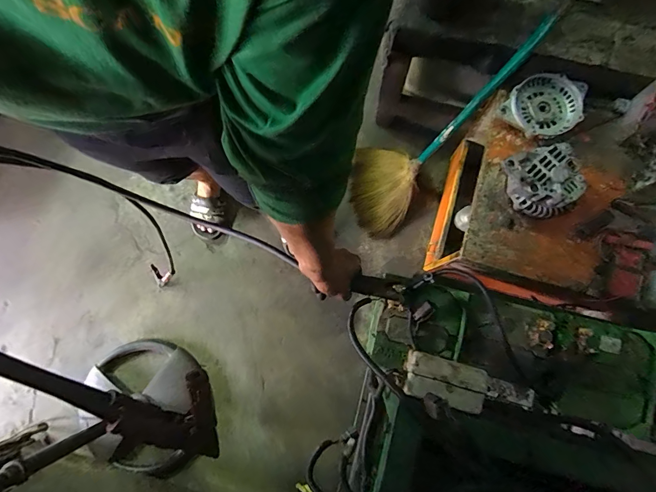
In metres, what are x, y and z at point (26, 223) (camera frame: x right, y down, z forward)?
(-1.104, -0.081, 1.401)

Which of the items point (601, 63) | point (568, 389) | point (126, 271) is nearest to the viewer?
point (568, 389)

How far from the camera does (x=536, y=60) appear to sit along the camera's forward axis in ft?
2.56

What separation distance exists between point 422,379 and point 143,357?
3.523ft

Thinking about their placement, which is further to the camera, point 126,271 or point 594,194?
point 126,271

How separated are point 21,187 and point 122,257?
49.5cm

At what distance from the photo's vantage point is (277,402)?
1204mm

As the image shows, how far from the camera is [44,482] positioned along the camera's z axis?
1.06m

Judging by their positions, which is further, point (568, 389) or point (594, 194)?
point (594, 194)

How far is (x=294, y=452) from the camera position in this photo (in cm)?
118.4

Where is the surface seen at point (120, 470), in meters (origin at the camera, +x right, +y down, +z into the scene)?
(-0.646, 0.701, 1.185)

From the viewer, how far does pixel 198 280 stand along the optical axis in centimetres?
130.2

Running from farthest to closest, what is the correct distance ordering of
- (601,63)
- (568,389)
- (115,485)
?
(115,485)
(601,63)
(568,389)

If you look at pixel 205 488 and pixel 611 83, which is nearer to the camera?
pixel 611 83

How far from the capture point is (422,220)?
4.253ft

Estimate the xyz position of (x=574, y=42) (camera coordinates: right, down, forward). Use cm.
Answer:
(49.9, -41.2, 74.2)

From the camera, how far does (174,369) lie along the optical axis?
3.987 ft

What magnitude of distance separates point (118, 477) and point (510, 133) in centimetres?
145.3

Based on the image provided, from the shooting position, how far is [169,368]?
1.22 m

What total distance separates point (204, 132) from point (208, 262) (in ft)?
2.76

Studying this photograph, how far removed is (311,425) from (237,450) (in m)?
0.26

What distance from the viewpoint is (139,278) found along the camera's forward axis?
1.32 m

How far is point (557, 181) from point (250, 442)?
1136mm
